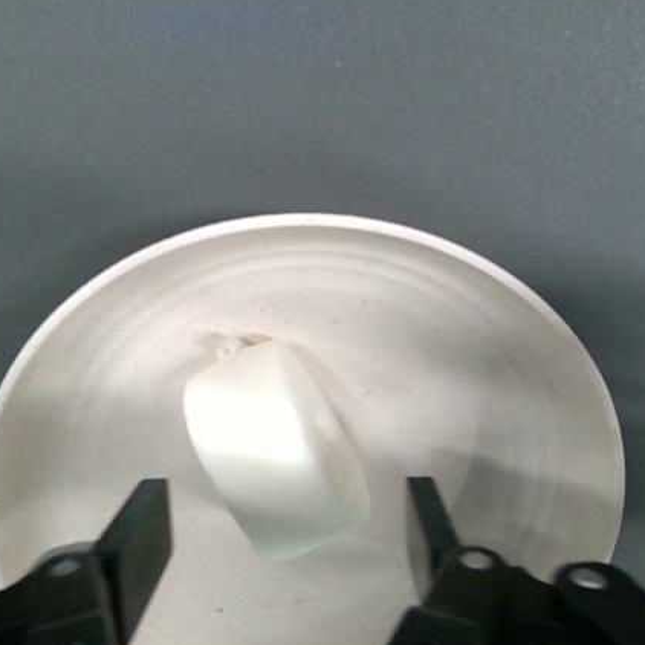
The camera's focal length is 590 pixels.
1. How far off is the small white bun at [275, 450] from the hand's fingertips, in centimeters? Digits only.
2.3
